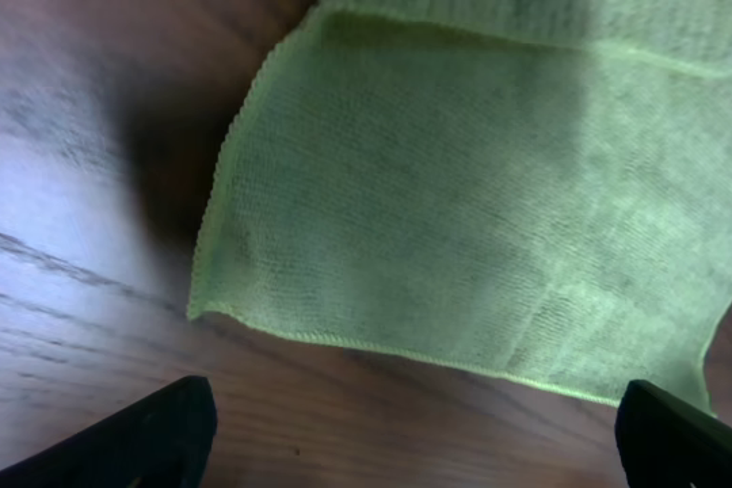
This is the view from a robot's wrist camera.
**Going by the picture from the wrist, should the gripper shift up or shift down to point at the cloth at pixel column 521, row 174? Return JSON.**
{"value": "up"}

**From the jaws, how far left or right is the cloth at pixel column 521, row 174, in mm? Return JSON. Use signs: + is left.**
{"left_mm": -44}

